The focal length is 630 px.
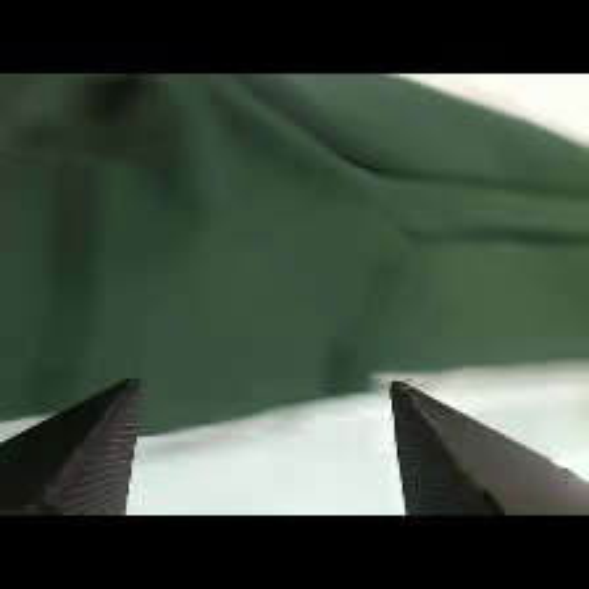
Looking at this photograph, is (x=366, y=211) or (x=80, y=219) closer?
(x=80, y=219)

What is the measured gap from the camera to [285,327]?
331mm

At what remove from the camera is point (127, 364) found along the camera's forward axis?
0.932 ft

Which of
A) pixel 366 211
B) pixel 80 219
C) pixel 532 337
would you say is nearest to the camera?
pixel 80 219

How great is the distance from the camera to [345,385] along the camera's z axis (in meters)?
0.363

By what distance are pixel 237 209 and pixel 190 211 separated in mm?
25

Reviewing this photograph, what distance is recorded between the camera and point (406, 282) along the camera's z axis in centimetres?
37.7

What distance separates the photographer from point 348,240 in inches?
13.61

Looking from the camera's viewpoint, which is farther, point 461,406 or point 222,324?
point 461,406

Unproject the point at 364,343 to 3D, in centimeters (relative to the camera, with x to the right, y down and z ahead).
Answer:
(5.2, 2.2, 36.6)

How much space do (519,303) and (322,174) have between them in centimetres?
20.1

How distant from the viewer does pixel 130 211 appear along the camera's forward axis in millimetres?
273

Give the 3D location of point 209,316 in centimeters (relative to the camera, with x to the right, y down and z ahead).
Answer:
(-3.1, 0.6, 30.4)

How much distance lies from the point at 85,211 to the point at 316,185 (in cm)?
12.2

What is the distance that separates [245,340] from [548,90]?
27.6 centimetres

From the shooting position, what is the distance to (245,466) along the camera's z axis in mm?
334

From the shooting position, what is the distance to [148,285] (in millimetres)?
284

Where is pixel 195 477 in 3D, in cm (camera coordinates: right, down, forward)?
(-3.9, 8.7, 31.7)

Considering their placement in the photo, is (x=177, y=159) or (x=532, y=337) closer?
(x=177, y=159)

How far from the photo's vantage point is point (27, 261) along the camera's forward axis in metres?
0.252

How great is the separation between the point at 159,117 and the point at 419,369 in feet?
0.735

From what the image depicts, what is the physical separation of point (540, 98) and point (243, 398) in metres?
0.284

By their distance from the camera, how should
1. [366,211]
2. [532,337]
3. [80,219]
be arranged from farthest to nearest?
[532,337], [366,211], [80,219]
